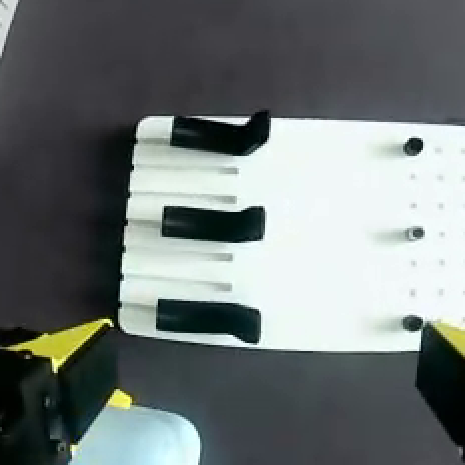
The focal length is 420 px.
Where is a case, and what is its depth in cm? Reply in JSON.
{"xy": [140, 462], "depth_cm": 9.0}
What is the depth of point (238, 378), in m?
0.264
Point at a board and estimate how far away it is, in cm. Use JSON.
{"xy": [326, 240], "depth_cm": 27.5}
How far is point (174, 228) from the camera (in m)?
0.258
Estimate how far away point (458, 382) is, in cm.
8.3
